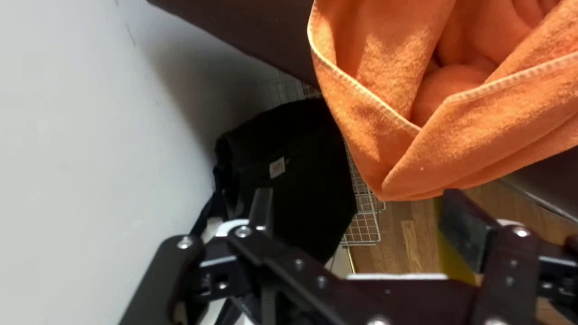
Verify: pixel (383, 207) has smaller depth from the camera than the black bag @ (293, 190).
no
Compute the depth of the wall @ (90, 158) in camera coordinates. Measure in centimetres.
I'd say 45 centimetres.
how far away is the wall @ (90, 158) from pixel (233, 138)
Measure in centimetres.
My estimate is 23 centimetres.
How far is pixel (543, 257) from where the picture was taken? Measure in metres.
Maybe 0.11 metres.
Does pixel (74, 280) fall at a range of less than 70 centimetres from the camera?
yes
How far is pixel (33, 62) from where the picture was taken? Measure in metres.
0.40 metres.
